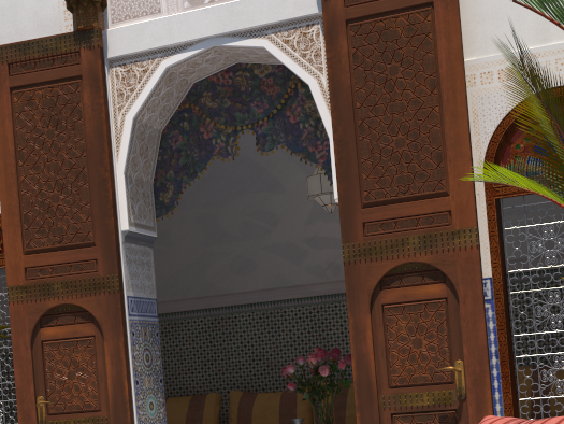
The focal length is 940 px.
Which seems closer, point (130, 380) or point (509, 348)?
point (509, 348)

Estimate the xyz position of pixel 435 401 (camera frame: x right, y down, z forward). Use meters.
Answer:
(0.62, 0.76, 3.74)

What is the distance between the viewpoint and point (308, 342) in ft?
21.3

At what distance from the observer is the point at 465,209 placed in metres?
3.80

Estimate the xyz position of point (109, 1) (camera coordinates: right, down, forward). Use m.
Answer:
(-0.79, -0.95, 4.63)

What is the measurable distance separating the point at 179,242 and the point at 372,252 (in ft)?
10.6

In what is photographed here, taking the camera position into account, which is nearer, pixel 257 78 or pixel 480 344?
pixel 480 344

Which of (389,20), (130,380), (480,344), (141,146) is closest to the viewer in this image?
(480,344)

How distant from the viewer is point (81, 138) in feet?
14.8

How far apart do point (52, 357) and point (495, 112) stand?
2.29m

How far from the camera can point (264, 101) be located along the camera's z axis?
4566mm

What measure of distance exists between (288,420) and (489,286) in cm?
276

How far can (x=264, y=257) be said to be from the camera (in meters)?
6.69

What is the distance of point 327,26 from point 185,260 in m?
3.14

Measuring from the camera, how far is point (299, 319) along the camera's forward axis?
653cm

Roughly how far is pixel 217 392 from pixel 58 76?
9.46 feet

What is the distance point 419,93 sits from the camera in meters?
3.94

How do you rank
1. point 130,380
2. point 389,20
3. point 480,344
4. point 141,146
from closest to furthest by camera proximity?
point 480,344
point 389,20
point 130,380
point 141,146

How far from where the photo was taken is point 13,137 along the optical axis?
4.62m

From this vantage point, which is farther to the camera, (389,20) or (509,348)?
(389,20)

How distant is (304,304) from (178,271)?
3.31 feet

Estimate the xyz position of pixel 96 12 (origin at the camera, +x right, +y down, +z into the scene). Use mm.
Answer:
(-844, -893, 4584)

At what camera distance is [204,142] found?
4685mm
